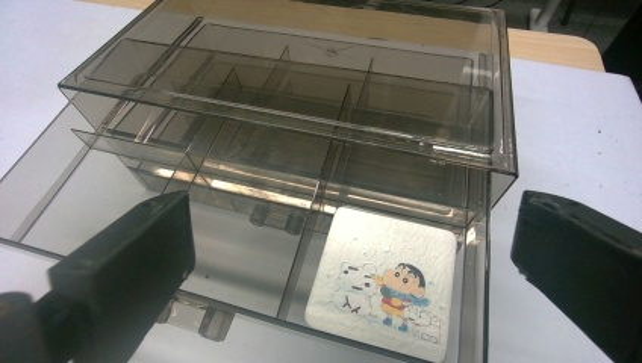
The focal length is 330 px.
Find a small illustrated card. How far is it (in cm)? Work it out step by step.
Pixel: (382, 288)
Edges: (319, 265), (450, 298)
Size in the image = sqrt((450 - 319)^2 + (298 - 265)^2) = 135 px
Real size: about 5.6 cm
Distance = focal length * real size / size in the image = 330 * 5.6 / 135 = 13.7 cm
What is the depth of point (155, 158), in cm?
17.8
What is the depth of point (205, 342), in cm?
19.7
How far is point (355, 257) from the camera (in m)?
0.144
